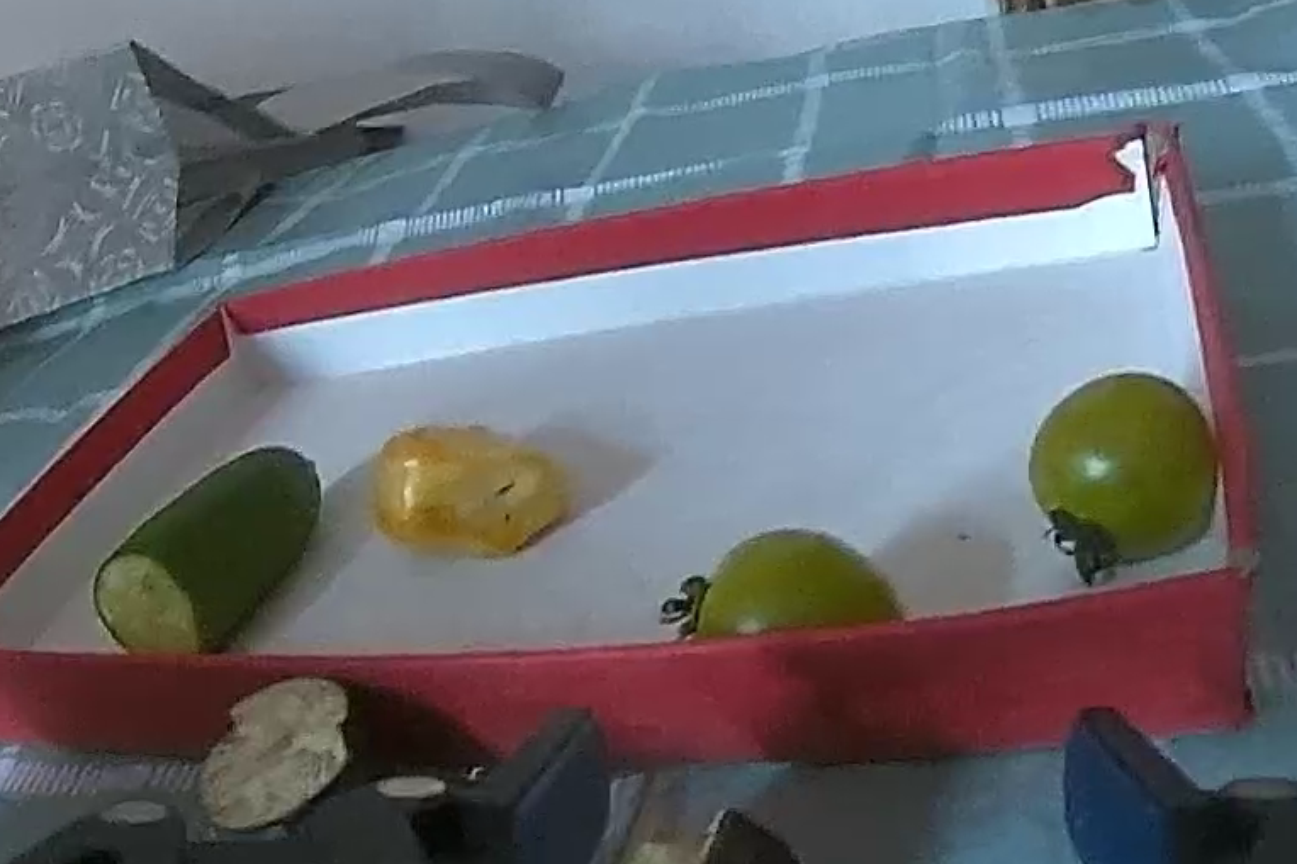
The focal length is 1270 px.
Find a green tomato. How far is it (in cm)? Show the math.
Location: (1122, 469)
Edges: (1090, 381), (1158, 555)
Span in pixels = √((1158 - 1090)² + (555 - 381)²) = 187 px
True span ≈ 3.5 cm
Depth = focal length × true span / span in pixels = 1270 × 3.5 / 187 = 23.8 cm
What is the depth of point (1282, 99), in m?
0.45
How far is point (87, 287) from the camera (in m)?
0.54
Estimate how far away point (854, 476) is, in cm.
28.8
